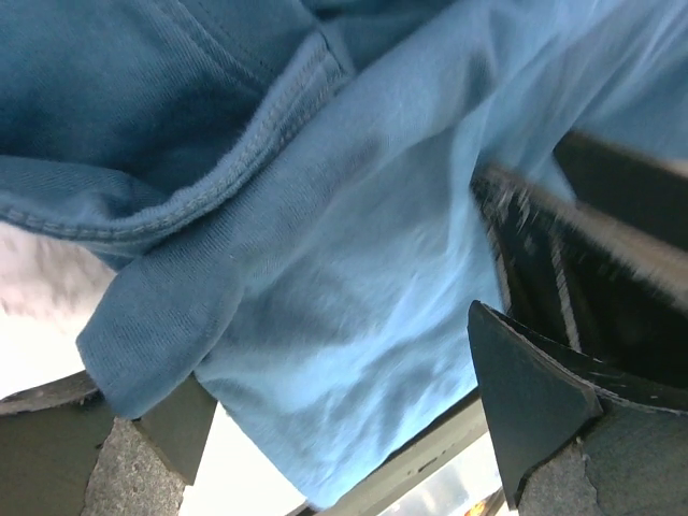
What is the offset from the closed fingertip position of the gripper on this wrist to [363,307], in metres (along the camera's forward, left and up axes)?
(0.003, -0.007, 0.001)

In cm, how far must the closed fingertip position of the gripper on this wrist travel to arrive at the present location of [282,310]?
2.6

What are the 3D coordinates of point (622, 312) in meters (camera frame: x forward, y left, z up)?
(0.123, -0.080, -0.016)

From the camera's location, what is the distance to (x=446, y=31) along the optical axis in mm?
109

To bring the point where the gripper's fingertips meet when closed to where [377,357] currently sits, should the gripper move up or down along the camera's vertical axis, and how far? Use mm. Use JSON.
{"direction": "down", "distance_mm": 23}

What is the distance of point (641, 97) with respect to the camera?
197 mm

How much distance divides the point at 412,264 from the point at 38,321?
118 mm

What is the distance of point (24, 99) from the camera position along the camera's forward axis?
0.082 metres

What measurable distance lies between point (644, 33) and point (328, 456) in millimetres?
225

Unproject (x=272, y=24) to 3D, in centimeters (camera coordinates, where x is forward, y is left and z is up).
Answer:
(9.4, 1.7, 5.3)

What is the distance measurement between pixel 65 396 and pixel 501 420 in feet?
0.338

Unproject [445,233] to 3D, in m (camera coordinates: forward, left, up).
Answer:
(0.160, -0.036, 0.010)

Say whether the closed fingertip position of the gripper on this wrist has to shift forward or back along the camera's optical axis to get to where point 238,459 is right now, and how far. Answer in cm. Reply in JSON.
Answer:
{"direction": "forward", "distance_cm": 7.1}

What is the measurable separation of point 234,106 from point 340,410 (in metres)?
0.131

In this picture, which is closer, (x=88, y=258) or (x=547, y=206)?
(x=88, y=258)

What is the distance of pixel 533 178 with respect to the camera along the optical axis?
0.182 metres

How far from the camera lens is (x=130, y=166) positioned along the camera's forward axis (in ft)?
0.320

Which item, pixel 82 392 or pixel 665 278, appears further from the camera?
pixel 665 278

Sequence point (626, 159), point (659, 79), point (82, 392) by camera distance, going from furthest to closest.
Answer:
1. point (659, 79)
2. point (626, 159)
3. point (82, 392)

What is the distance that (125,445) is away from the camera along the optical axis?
8.1 centimetres

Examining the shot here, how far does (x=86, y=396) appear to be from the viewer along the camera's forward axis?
72mm

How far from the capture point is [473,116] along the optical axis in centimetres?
13.5

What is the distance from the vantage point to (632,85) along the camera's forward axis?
0.187m

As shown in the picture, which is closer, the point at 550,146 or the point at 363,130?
the point at 363,130

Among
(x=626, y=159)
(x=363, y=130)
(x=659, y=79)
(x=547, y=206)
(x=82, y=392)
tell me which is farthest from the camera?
(x=659, y=79)

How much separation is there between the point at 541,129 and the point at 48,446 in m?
0.180

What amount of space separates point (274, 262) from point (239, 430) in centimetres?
13.6
